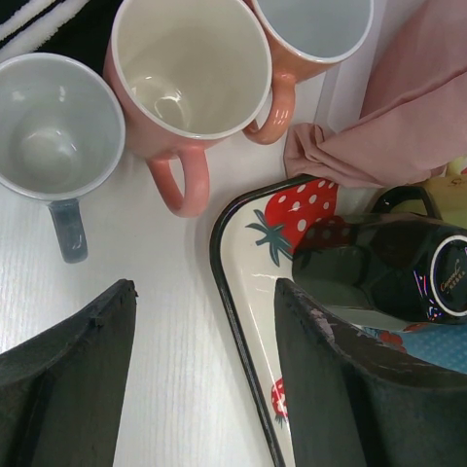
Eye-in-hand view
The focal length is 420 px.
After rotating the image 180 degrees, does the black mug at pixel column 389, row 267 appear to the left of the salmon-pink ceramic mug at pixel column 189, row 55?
yes
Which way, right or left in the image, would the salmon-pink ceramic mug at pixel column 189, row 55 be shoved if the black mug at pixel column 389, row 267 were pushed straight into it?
left
